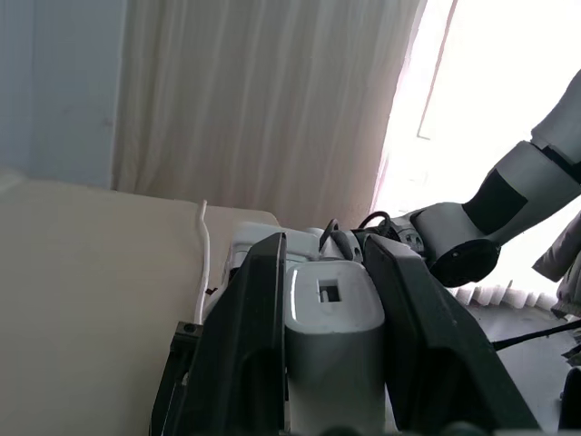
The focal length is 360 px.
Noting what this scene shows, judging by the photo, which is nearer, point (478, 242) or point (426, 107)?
point (478, 242)

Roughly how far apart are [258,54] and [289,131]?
0.302 m

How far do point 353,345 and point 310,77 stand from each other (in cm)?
137.7

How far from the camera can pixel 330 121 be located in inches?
55.00

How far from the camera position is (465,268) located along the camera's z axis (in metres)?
0.296

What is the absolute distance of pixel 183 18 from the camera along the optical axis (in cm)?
125.9

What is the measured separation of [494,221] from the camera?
0.957ft

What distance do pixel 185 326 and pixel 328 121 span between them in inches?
50.83

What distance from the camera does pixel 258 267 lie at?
7.7 centimetres

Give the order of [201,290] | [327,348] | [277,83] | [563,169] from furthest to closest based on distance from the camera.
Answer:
1. [277,83]
2. [201,290]
3. [563,169]
4. [327,348]

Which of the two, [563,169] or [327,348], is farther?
[563,169]

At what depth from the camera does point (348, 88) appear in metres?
1.362

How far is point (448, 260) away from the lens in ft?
0.956

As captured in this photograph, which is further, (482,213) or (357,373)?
(482,213)

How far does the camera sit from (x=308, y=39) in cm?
129.3

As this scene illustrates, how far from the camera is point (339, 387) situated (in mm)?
74

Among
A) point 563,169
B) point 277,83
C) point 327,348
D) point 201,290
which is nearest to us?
point 327,348

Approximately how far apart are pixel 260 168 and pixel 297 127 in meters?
0.215

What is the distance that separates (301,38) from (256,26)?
0.562 feet

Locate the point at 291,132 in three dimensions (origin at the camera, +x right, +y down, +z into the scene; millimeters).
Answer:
(11, -347, 1404)

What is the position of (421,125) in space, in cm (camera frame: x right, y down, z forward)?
(57.9, -41.2, 154.3)

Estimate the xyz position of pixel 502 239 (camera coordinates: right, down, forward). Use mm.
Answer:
(178, 16, 294)

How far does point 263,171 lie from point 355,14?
0.671m
